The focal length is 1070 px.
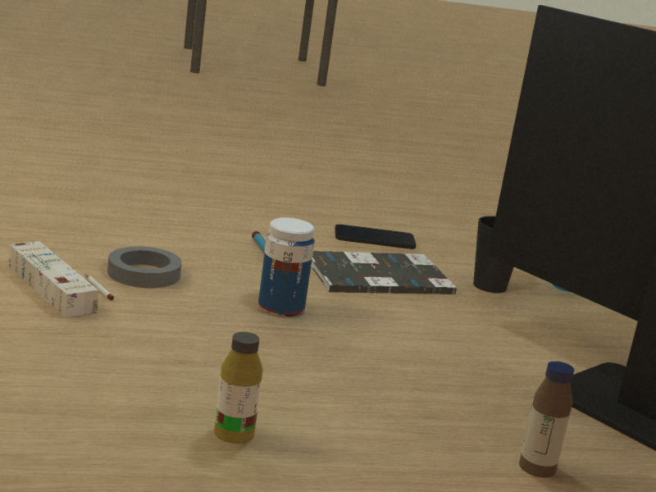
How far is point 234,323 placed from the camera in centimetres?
151.0

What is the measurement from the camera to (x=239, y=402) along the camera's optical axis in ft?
3.90

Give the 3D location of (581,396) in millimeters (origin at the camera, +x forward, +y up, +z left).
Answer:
(1421, -200, -337)

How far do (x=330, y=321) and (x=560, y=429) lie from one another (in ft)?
1.48

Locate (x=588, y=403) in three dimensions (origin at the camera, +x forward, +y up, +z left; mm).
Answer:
(1403, -207, -341)

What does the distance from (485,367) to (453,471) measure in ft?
0.97

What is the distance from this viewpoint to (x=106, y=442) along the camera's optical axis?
1170 mm

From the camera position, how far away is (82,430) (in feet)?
3.89

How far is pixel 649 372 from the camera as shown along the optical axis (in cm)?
137.9

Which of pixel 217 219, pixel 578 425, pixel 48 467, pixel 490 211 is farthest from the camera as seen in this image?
pixel 490 211

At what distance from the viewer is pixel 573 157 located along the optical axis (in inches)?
57.06

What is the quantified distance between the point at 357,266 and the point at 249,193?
419 millimetres

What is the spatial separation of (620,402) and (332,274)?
50.8 cm

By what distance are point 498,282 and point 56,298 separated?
715 mm

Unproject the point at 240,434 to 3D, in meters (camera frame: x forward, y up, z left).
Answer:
(1.202, -0.211, 0.098)

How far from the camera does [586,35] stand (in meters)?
1.41

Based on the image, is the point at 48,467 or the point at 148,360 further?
the point at 148,360

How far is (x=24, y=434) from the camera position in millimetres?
1162

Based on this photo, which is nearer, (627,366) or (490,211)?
(627,366)

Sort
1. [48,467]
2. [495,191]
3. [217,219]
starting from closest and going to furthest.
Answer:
[48,467] → [217,219] → [495,191]

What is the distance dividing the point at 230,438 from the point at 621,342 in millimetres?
716

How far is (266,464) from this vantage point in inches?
46.16

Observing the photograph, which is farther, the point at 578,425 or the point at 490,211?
the point at 490,211
